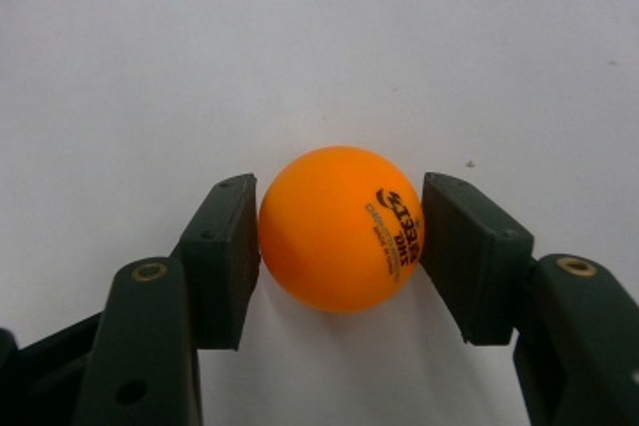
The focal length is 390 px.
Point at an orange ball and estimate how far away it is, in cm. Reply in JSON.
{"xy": [339, 222], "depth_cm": 7.7}
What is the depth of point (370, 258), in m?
0.076
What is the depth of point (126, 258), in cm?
11.8
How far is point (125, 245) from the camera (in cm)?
11.9
